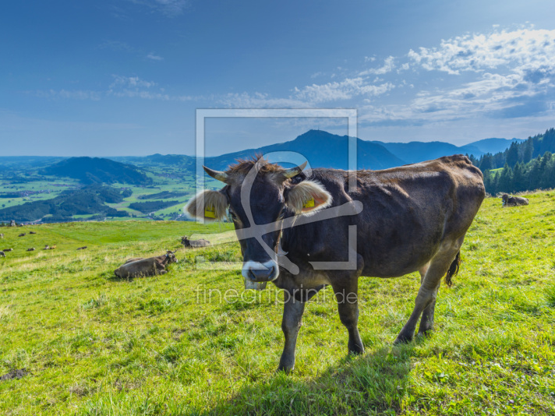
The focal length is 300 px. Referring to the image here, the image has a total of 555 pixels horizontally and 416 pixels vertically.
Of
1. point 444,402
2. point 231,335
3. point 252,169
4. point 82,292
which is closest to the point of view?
point 444,402

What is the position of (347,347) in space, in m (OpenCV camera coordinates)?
(1.36, 2.72, 5.81)

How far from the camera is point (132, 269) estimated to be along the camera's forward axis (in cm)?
1498

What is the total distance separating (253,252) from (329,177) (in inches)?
79.9

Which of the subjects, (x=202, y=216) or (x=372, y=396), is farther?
(x=202, y=216)

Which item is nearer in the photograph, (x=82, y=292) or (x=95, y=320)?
(x=95, y=320)

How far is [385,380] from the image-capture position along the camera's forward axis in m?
3.66

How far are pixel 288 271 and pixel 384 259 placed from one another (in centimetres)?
162

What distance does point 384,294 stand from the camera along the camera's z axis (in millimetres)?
8303

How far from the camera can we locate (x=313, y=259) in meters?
4.80

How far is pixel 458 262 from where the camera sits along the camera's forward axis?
21.6 ft

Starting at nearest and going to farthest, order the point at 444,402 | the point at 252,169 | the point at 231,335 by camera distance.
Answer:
the point at 444,402
the point at 252,169
the point at 231,335

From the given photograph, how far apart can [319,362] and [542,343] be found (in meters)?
3.08

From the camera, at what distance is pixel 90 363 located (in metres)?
6.47

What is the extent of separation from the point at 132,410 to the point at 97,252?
3069 centimetres

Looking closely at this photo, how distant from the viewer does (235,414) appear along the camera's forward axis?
364 centimetres

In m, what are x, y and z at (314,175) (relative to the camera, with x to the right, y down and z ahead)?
(0.64, -0.56, 5.16)

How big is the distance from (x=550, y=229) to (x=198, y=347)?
12.9 m

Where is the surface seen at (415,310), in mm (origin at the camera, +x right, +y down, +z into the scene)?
(2614, 1934, 5641)

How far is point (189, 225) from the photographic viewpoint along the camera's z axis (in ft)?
204

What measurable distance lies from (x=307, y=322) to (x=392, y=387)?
3.85 metres

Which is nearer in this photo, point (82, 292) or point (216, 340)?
point (216, 340)

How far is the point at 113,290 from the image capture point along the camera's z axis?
42.4 ft
